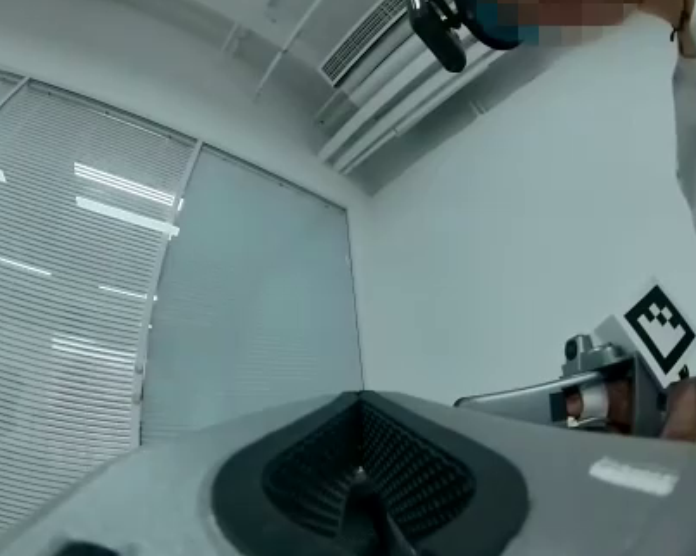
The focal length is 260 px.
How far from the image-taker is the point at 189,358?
2.939 ft

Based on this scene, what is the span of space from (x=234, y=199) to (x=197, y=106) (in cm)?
68.5

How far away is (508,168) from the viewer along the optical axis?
4.185 ft

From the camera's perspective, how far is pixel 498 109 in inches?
53.92

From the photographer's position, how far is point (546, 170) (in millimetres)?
1107

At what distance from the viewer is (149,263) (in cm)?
89.8

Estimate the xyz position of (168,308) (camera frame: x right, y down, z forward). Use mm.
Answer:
(-701, 122, 901)

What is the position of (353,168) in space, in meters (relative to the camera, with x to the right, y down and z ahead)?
(0.040, -0.862, 1.944)

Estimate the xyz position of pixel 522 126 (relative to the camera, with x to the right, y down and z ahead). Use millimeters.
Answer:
(1036, -894, 1235)

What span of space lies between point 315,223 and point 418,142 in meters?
1.06

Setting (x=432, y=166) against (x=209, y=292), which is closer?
(x=209, y=292)

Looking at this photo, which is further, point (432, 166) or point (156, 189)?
point (432, 166)

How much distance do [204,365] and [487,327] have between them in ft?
4.23

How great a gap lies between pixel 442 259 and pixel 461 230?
0.674ft

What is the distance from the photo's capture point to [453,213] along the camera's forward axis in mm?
1497

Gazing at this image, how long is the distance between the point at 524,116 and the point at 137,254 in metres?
2.13

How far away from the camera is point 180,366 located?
86.2 cm

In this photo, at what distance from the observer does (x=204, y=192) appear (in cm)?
116.7

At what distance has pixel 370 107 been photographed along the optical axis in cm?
151.3

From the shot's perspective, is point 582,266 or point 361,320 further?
point 361,320

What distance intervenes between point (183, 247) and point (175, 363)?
0.49 metres
